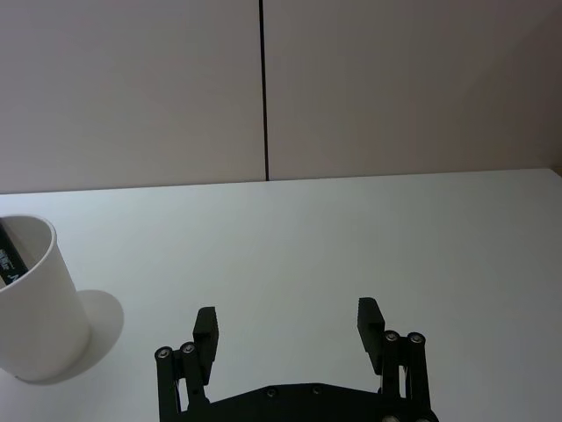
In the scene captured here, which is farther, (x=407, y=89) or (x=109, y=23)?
(x=407, y=89)

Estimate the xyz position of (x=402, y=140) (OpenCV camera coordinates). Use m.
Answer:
(0.161, -0.093, 0.452)

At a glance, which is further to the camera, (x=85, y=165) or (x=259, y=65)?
(x=85, y=165)

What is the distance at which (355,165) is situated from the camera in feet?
1.558

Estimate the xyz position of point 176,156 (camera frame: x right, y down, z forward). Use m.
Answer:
(-0.135, -0.071, 0.451)

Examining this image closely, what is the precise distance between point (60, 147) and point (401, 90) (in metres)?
0.428

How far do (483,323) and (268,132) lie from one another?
31.0cm

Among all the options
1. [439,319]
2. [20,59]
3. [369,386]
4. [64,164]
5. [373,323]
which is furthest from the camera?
[64,164]

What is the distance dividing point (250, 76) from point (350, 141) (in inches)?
5.96

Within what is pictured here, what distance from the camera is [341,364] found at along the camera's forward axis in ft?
0.948

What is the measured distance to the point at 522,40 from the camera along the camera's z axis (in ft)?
1.237

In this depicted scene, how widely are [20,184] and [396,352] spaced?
1.715 feet

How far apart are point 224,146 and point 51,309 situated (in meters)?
0.269

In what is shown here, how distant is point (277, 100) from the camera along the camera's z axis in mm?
410

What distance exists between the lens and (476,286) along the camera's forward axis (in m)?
0.348

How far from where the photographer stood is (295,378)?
28.0cm

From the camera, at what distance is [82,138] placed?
0.428m

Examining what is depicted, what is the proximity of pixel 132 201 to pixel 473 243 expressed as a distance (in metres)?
0.420

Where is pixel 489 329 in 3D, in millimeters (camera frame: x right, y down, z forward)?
(192, 108, 314)

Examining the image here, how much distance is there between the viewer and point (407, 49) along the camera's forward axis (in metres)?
0.380

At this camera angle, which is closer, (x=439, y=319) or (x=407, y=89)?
(x=439, y=319)

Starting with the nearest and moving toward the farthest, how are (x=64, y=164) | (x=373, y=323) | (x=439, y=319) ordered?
1. (x=373, y=323)
2. (x=439, y=319)
3. (x=64, y=164)

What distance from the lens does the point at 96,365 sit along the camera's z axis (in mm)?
284
